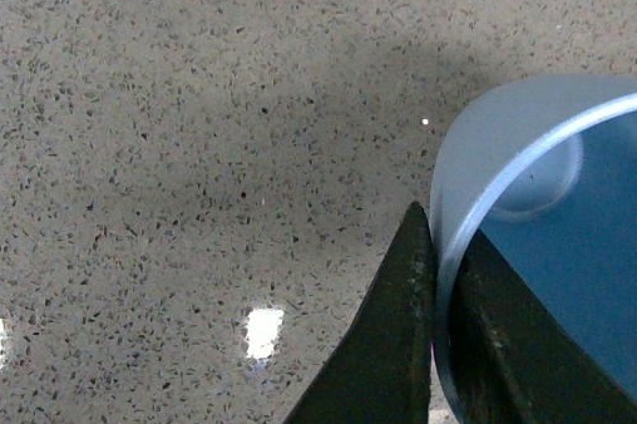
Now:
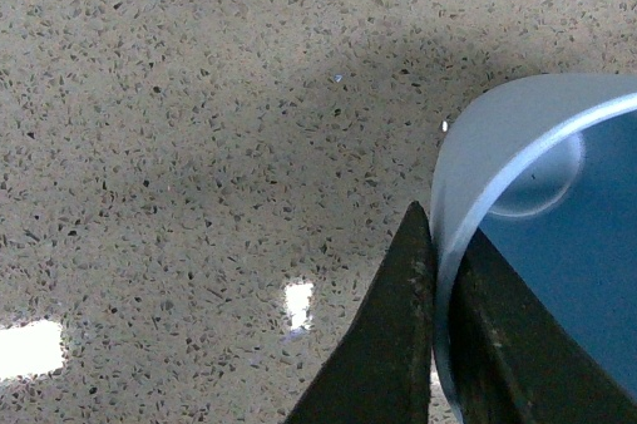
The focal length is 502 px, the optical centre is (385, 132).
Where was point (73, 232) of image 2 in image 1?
[174, 232]
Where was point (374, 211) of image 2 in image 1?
hidden
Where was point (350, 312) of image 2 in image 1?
hidden
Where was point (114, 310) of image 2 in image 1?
[202, 310]
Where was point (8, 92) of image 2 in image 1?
[132, 94]
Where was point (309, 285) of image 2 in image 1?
hidden
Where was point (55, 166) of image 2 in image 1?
[166, 168]
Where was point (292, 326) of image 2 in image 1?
hidden
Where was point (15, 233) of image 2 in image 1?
[120, 226]
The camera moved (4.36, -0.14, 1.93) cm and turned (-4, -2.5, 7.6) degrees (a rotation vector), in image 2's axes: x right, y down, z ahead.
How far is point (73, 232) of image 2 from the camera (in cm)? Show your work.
Match in image 1: (174, 232)
Lens distortion: small
Without the rotation = (174, 232) rotated by (4, 2.5, -7.6) degrees = (214, 219)
Disparity in x = 214 - 73 = 141 px
Pixels from centre = 214 - 385 = -171 px
Depth = (focal length * move right - pixels from centre * move ahead) / disparity = (502 * 4.36 - (-171) * 1.93) / 141 = (2188.72 - (-330.03)) / 141 = 2518.75 / 141 = 17.9 cm
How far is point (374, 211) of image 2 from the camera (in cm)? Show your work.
Match in image 1: hidden, so can't triangulate
Depth: about 18.4 cm
